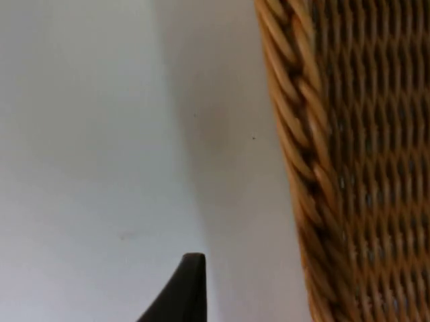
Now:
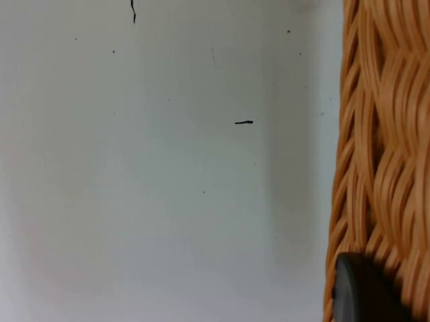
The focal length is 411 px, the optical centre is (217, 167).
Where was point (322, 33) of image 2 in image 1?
out of view
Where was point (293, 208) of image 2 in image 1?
out of view
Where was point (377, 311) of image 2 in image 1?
on the gripper
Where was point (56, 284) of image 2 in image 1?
out of view
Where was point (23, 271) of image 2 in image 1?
out of view
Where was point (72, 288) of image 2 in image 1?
out of view
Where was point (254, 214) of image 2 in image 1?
out of view
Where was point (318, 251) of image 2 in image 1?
out of view
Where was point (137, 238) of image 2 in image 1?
out of view
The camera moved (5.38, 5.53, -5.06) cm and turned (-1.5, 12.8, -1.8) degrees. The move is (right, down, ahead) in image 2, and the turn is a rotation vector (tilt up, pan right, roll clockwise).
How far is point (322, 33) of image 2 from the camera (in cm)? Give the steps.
In image 1: out of view, so can't triangulate
Depth ≈ 31.3 cm
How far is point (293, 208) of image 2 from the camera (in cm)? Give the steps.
In image 1: out of view, so can't triangulate
Depth ≈ 32.4 cm
